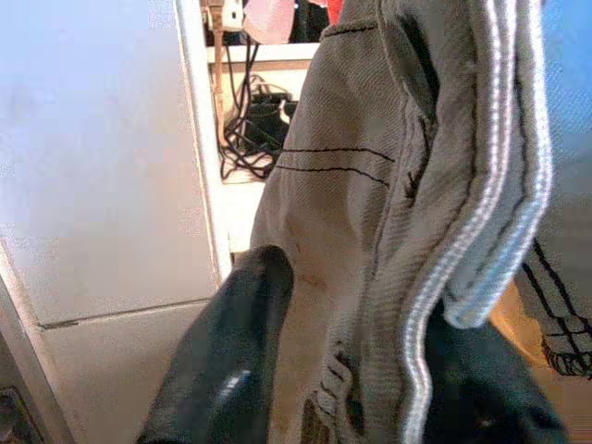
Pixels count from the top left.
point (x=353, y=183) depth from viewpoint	103mm.
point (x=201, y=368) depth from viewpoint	60mm.
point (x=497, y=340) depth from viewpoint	60mm.
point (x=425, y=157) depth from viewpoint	62mm.
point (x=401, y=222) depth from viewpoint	63mm.
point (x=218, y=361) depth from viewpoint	61mm.
